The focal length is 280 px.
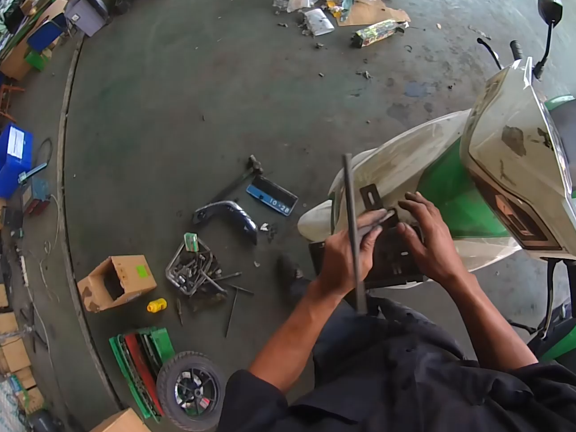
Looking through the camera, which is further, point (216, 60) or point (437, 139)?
point (216, 60)

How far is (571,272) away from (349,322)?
0.52m

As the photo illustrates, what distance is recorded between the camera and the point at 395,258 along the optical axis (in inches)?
22.98

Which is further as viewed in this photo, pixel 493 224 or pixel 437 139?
pixel 437 139

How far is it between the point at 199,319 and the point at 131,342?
18.26 inches

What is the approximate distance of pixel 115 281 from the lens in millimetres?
1257

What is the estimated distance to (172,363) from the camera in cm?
112.3

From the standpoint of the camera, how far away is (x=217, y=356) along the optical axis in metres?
1.43

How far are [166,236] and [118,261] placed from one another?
34.1 cm

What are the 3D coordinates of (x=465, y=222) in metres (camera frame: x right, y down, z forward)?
(0.371, 0.014, 0.491)

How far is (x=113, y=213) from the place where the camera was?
5.176ft

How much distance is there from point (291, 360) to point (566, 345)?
1311mm

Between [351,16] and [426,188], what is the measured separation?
1.70 metres

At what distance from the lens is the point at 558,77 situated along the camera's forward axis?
4.478ft

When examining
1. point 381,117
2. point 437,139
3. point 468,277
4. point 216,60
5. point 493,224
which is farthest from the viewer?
point 216,60

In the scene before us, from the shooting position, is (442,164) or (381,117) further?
(381,117)

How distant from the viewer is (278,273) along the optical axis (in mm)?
1414

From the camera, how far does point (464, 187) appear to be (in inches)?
18.74

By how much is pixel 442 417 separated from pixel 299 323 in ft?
0.87

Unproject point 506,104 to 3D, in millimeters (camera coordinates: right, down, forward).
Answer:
(383, -207, 345)

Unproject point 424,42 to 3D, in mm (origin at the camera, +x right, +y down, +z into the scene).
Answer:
(894, -1215, 1446)

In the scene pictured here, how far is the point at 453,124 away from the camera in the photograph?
51.6 cm

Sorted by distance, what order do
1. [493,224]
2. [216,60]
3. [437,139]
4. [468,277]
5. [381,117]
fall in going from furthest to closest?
[216,60], [381,117], [437,139], [493,224], [468,277]
